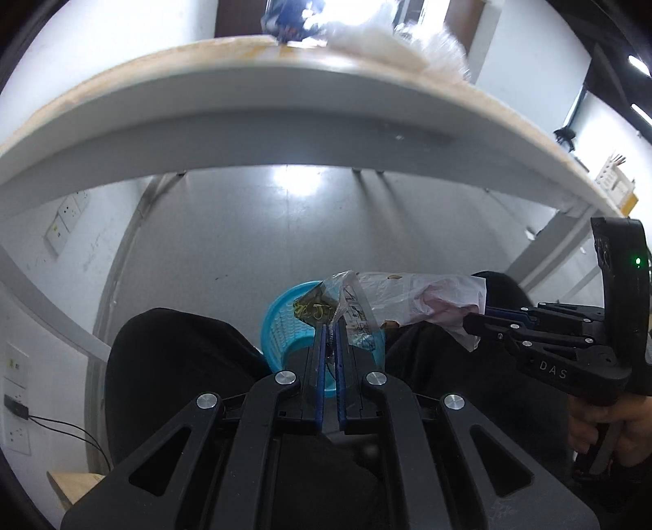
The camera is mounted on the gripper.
What is the range offset of the surface at column 339, row 200 behind the surface at column 201, row 227, in inches? Use a full sentence.
Answer:
The surface at column 339, row 200 sits deeper in the scene than the surface at column 201, row 227, by 9.5 inches.
What is the range offset of the surface at column 252, row 210 behind the surface at column 528, row 253, in inches? Use a full sentence.
Answer:
The surface at column 252, row 210 sits deeper in the scene than the surface at column 528, row 253, by 25.5 inches.
What is the range offset of the surface at column 148, row 334 behind the surface at column 141, row 404, in inches? Use a full sentence.
Answer:
The surface at column 148, row 334 sits deeper in the scene than the surface at column 141, row 404, by 1.9 inches.
What depth does the camera see the surface at column 373, row 244 at, in inches? Use a full sentence.
Answer:
Relative to the camera, the surface at column 373, row 244 sits at a depth of 41.5 inches.
Please compute the straight-line distance between the surface at column 373, row 244 and the surface at column 339, row 200. (in inches) Use a full sentence.
Answer:
Taking depth into account, the surface at column 373, row 244 and the surface at column 339, row 200 are 11.8 inches apart.
How far do you reckon the surface at column 141, row 404 is from the surface at column 201, row 227, in inches? Use a full sentence.
Answer:
The distance from the surface at column 141, row 404 to the surface at column 201, row 227 is 36.5 inches.
